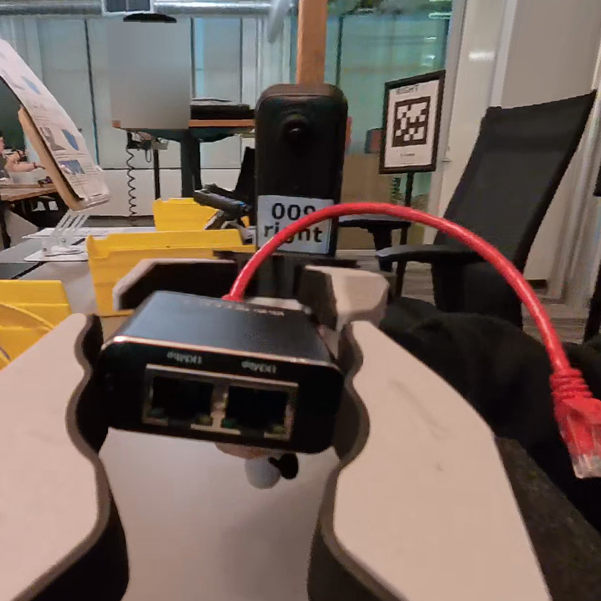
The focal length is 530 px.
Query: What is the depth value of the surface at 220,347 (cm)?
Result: about 10.9 centimeters
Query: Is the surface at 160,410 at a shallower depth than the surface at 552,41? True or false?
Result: true
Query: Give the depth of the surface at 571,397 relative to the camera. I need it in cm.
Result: about 18.3 centimeters
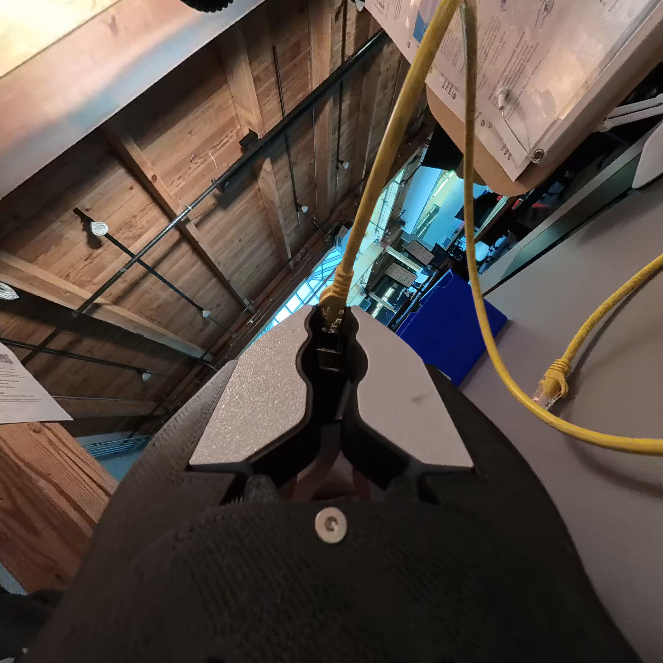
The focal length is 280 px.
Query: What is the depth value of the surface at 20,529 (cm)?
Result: about 62.8 centimeters
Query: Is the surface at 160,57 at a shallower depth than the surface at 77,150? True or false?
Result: true
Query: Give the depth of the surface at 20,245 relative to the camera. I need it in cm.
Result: about 215.3 centimeters
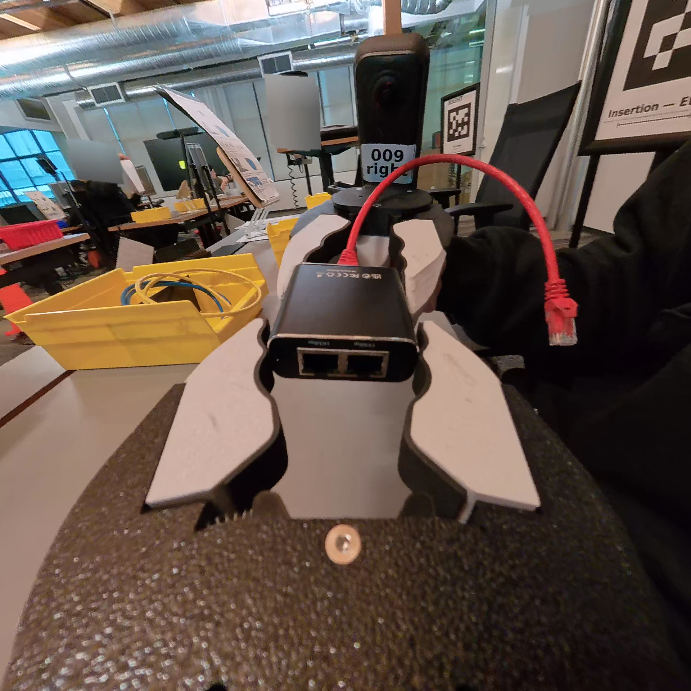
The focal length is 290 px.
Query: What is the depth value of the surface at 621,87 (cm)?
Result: about 49.8 centimeters
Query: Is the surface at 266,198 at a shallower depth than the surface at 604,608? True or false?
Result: false
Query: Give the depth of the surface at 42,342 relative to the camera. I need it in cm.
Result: about 41.7 centimeters
